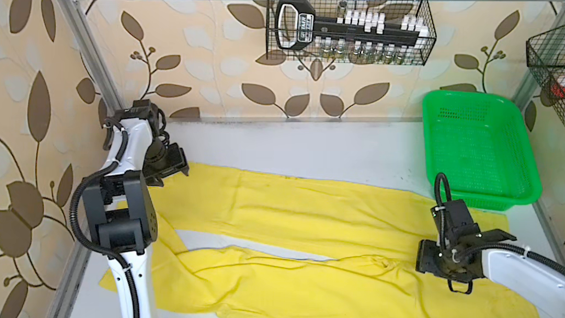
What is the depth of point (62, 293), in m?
0.941
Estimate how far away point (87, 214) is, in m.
0.629
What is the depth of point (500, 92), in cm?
117.6
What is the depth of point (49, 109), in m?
0.919
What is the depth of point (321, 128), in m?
1.228
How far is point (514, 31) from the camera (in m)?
1.031
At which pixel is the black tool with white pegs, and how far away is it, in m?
(297, 27), 0.861 m
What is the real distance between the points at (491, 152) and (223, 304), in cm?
84.1
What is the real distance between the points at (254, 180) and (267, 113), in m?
0.254
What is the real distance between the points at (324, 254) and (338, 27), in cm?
50.8
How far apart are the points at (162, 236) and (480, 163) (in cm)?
87.0
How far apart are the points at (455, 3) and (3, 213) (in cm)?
109.4
